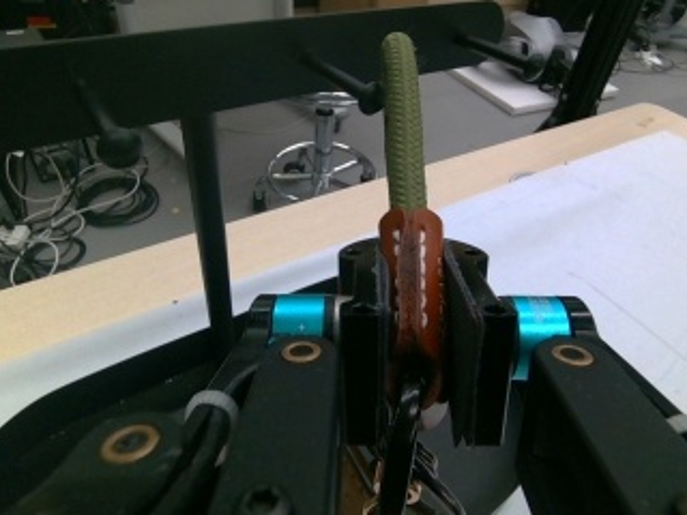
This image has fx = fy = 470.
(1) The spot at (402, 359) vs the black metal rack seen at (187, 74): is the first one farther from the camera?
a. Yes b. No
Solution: b
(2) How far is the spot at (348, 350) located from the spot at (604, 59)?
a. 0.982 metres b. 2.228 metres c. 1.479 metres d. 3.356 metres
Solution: c
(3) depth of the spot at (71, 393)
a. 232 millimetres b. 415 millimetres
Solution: a
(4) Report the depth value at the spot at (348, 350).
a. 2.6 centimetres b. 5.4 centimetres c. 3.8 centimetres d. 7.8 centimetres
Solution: d
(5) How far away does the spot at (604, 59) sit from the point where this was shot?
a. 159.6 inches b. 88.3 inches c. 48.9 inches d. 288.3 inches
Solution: c
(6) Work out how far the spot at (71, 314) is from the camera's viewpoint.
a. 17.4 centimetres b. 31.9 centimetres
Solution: b
